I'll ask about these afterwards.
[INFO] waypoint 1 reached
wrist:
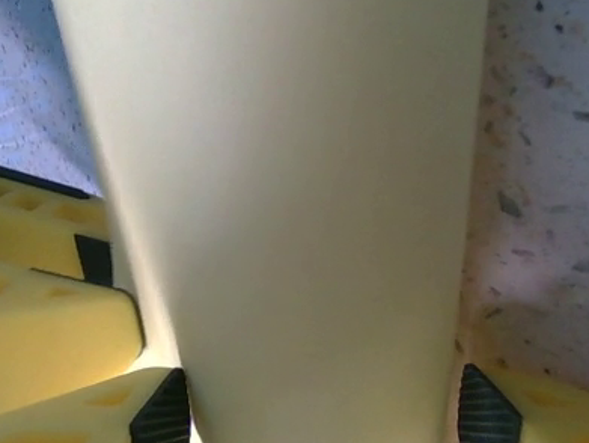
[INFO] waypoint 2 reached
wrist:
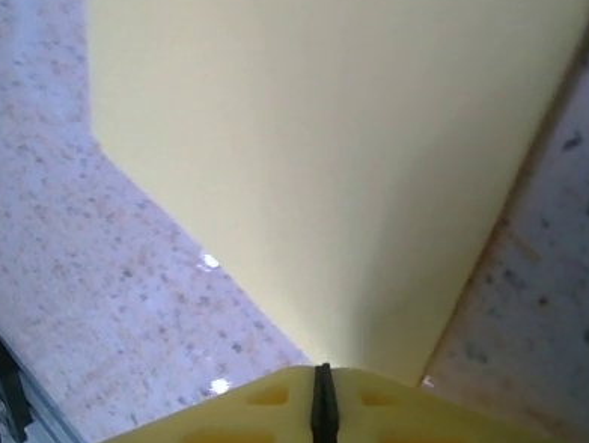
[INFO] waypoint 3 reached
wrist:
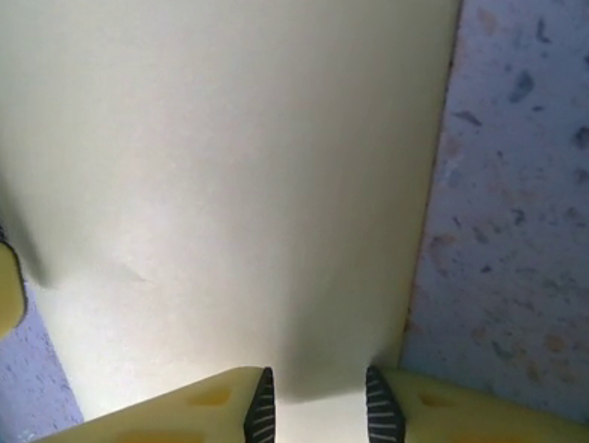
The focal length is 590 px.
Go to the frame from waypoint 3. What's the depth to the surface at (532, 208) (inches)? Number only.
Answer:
2.5
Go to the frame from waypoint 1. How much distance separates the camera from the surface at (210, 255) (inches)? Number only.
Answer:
3.0
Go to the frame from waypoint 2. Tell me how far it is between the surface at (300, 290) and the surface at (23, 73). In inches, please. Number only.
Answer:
4.2
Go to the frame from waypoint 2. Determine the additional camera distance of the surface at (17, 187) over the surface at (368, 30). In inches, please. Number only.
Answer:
5.2
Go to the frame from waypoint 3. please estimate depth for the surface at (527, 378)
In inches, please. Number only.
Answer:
2.9
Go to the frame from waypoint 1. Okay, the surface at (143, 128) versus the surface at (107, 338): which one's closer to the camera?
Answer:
surface at (143, 128)
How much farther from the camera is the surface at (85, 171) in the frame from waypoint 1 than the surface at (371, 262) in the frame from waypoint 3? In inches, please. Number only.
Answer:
5.3
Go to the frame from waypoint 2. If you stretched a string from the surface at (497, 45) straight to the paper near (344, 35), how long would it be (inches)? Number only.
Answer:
0.9
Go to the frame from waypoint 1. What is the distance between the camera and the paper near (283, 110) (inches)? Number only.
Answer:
2.5
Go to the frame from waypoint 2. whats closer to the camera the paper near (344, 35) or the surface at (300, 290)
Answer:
paper near (344, 35)
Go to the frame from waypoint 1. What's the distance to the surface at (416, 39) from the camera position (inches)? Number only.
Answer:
2.4
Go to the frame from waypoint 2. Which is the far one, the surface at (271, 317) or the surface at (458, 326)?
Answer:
surface at (271, 317)
